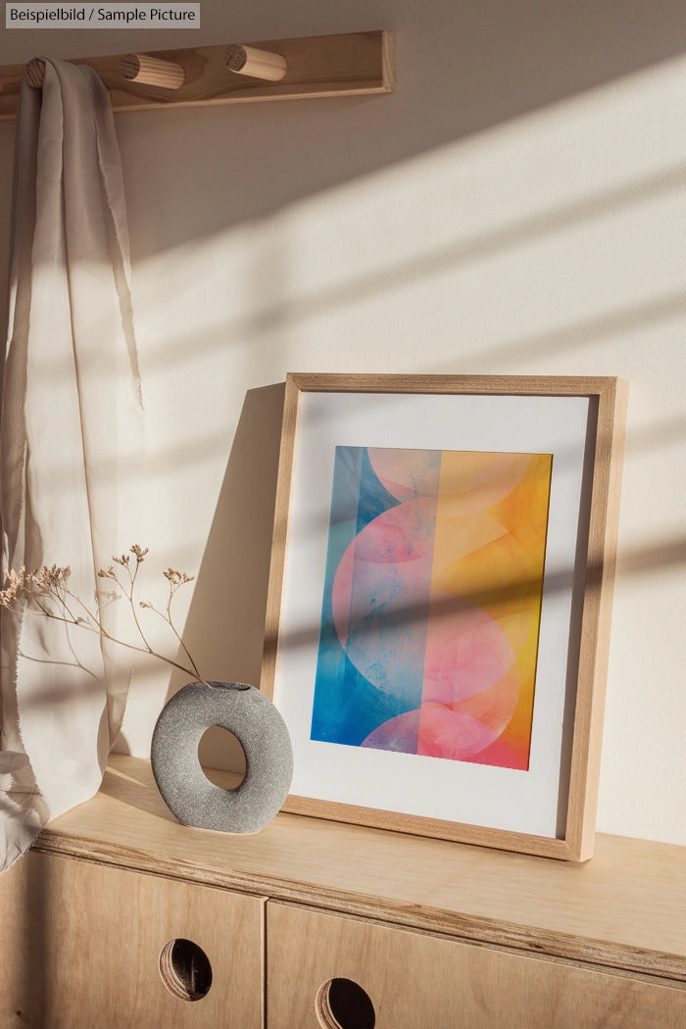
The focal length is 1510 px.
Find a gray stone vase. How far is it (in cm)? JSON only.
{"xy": [253, 742], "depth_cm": 133.3}
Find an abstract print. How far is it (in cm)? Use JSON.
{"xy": [431, 604], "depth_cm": 136.9}
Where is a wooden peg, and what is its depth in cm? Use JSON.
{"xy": [152, 71], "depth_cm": 141.9}
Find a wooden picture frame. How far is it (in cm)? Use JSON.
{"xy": [492, 580], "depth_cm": 134.9}
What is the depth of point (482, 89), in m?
1.373
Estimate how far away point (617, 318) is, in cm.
133.9
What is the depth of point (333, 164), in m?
1.438
